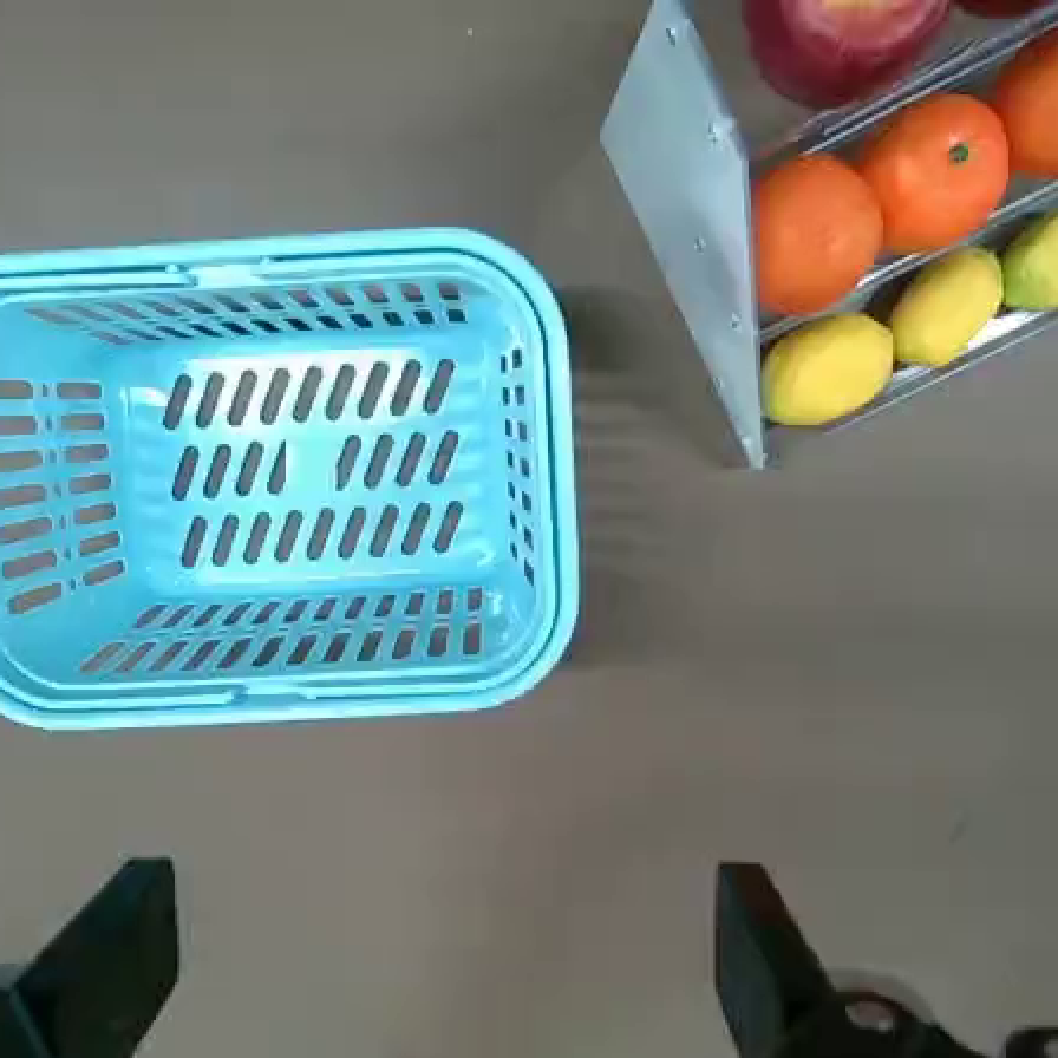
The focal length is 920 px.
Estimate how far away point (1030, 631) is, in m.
0.636
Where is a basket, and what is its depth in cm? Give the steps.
Pixel: (239, 702)
Endpoints: (225, 242), (253, 721)
Apparent size = sqrt((253 - 225)**2 + (721 - 242)**2) = 480 px
True size ~ 23.0 cm
Distance from the camera = focal length * true size / apparent size = 920 * 23.0 / 480 = 44.1 cm
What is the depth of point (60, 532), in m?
0.537
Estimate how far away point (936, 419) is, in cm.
60.9
